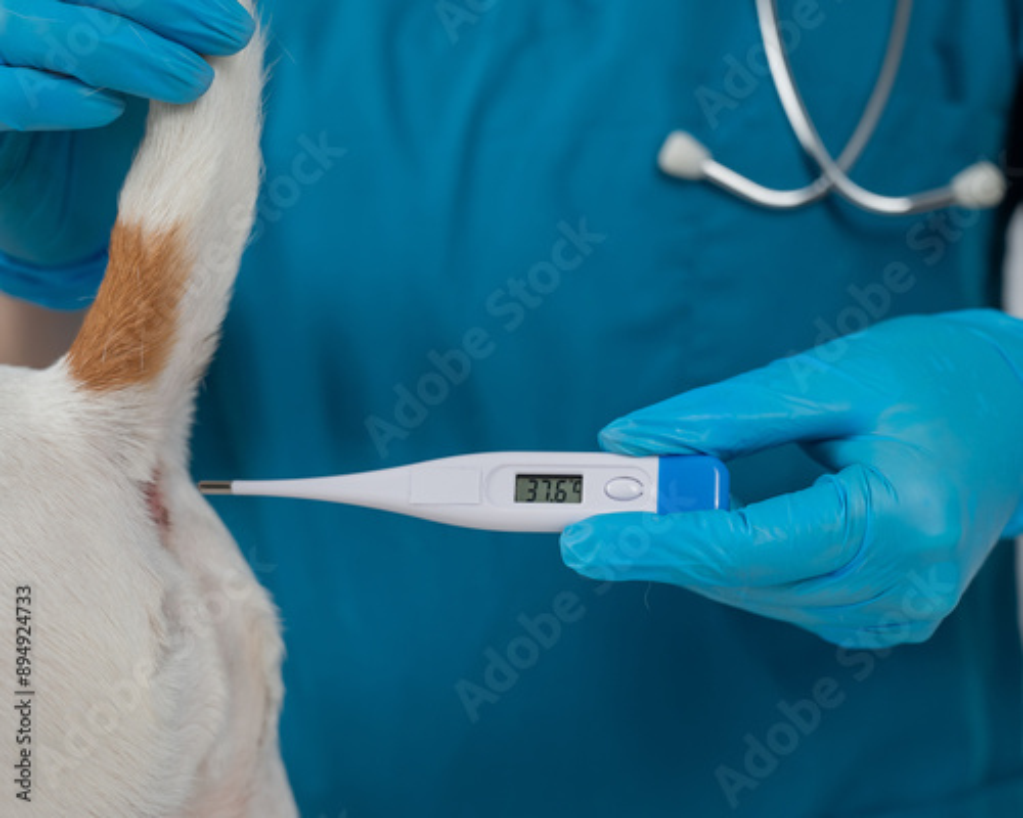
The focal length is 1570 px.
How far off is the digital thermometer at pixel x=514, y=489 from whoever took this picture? 369 millimeters.
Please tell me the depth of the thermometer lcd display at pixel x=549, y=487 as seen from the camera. 372 millimeters.
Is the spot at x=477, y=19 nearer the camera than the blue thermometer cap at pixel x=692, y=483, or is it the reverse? The blue thermometer cap at pixel x=692, y=483.
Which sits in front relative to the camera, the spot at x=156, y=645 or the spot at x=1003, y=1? The spot at x=156, y=645.
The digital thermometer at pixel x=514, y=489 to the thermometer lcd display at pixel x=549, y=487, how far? 9 millimeters.
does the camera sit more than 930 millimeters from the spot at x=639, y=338 No.
